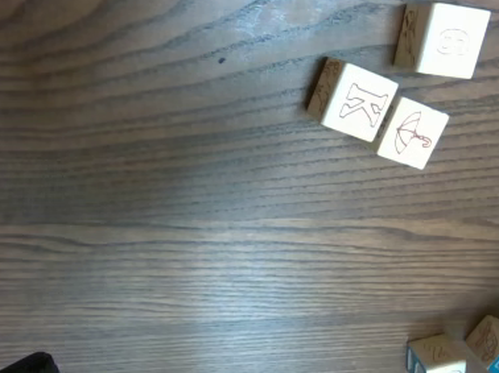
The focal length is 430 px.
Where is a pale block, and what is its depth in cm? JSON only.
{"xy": [350, 102], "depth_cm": 20.0}
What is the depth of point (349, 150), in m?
0.243
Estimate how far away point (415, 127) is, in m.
0.212
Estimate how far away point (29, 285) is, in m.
0.241
